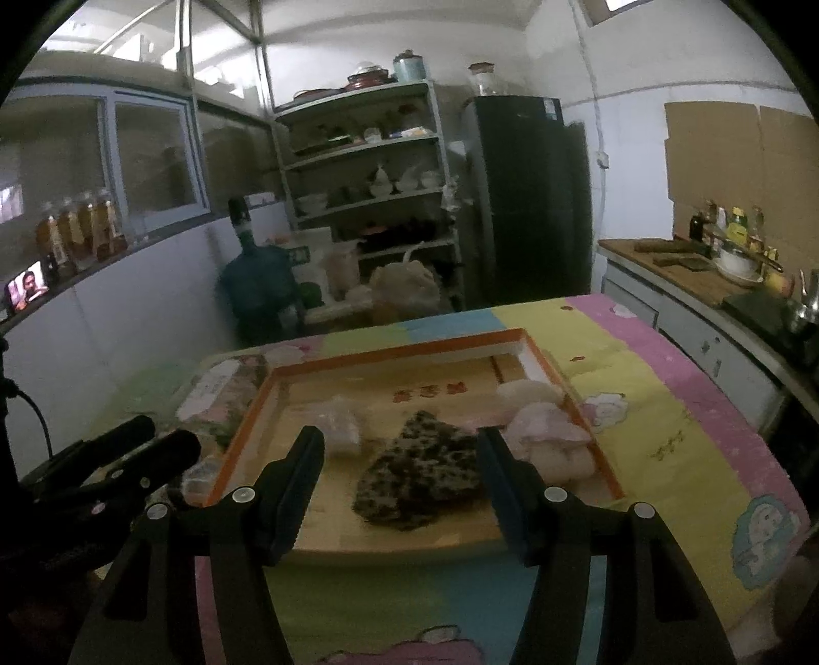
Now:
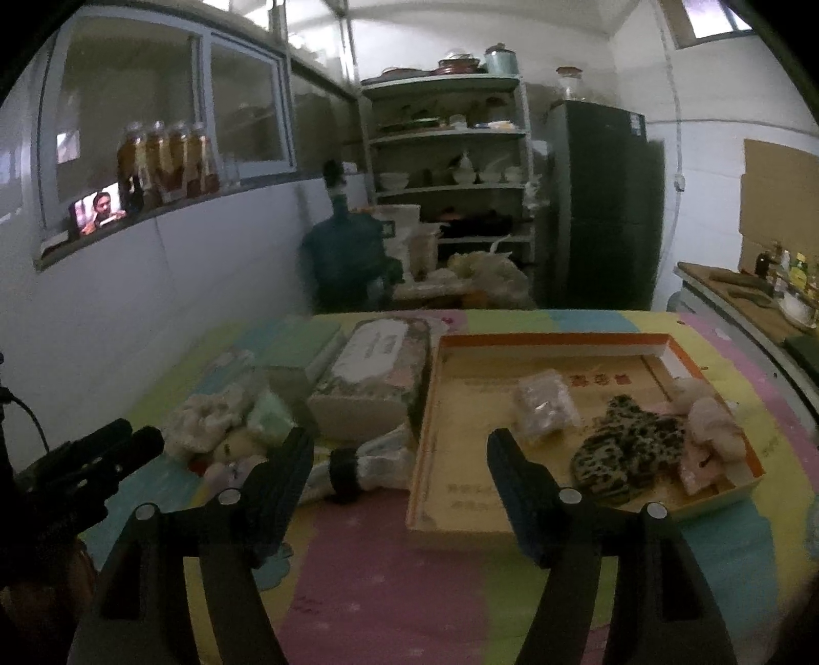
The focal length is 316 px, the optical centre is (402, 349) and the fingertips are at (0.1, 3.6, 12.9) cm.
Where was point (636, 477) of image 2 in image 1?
[412, 503]
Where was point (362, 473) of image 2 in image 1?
[184, 493]
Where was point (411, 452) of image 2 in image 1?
[216, 475]
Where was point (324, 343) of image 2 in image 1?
[177, 388]
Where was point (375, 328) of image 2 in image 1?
[217, 369]
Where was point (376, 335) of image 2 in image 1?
[214, 376]
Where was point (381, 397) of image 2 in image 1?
[196, 431]
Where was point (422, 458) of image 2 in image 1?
[220, 480]
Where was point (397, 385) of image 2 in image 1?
[209, 420]
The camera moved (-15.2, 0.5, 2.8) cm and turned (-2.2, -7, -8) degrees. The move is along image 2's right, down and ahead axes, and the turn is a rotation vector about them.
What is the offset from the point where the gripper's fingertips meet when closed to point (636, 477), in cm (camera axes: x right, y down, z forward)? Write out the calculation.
Same point in image 1: (412, 503)
Lens distortion: too large to triangulate
Depth ≈ 16.6 cm
Right of the camera ≈ 16.7 cm
Down from the camera ≈ 9.1 cm
From the fingertips = (right, down, depth) − fingertips = (16.7, 9.1, 16.6) − (0.1, 3.6, 12.9) = (16.6, 5.5, 3.7) cm
Between the fingers? no
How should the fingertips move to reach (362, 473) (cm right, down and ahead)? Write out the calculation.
Same point in image 1: (184, 493)
Lens distortion: too large to triangulate
Depth ≈ 20.7 cm
Right of the camera ≈ -2.8 cm
Down from the camera ≈ 8.7 cm
From the fingertips = (right, down, depth) − fingertips = (-2.8, 8.7, 20.7) − (0.1, 3.6, 12.9) = (-2.9, 5.1, 7.8) cm
Between the fingers? no
